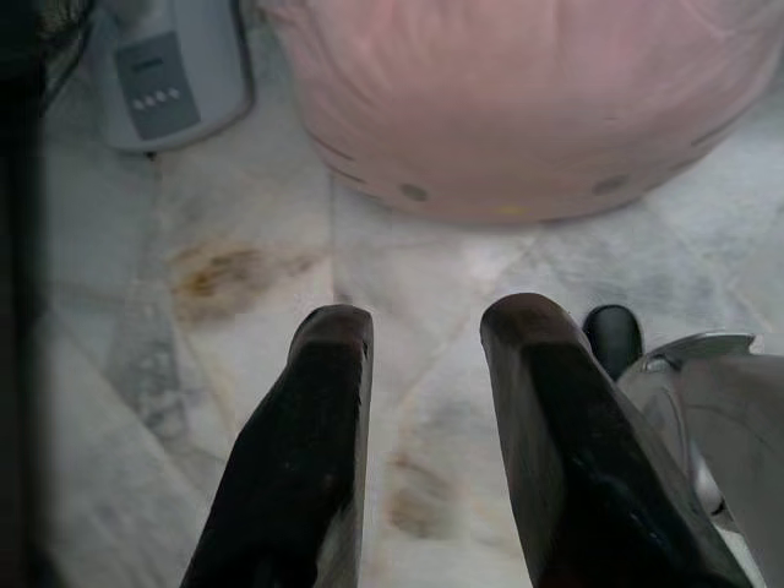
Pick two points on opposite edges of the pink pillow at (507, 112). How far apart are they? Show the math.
Actual size: about 38.0 cm
Opposite edges: (301, 112), (741, 112)
Size in the image = 741 - 301 = 440 px
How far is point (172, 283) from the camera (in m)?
0.710
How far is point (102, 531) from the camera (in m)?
0.769
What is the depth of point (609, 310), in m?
0.588
